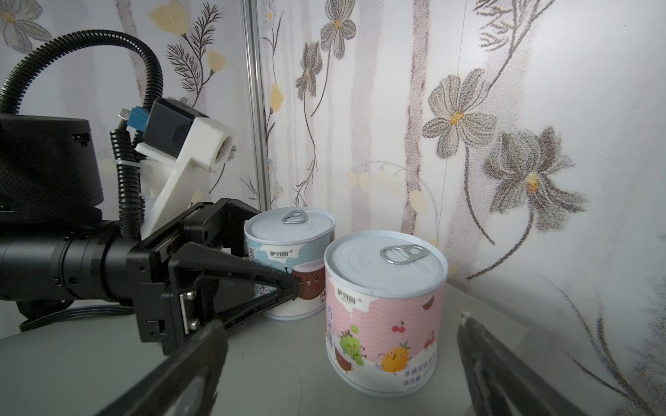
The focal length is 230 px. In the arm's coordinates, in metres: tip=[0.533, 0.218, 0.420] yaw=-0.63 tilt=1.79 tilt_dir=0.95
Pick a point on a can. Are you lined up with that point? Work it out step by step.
Can: at (387, 272)
Where the gripper would land, going straight down: below the picture
Gap right in the picture ≈ 0.027 m
Gap up in the picture ≈ 0.043 m
Picture right, in the arm's axes = (cos(yaw), sin(yaw)) = (cos(-0.63), sin(-0.63)) = (0.808, -0.589)
Picture up, in the arm's axes = (-sin(yaw), cos(yaw)) = (0.589, 0.808)
Move = gap right * picture right + gap up * picture up = 0.027 * (0.808, -0.589) + 0.043 * (0.589, 0.808) = (0.047, 0.019) m
Goal = tip + move = (0.533, 0.218) + (0.047, 0.019) = (0.580, 0.237) m
Distance to move = sqrt(0.047^2 + 0.019^2) = 0.051 m
Lined up (within 0.02 m)? 0.051 >= 0.02, so no
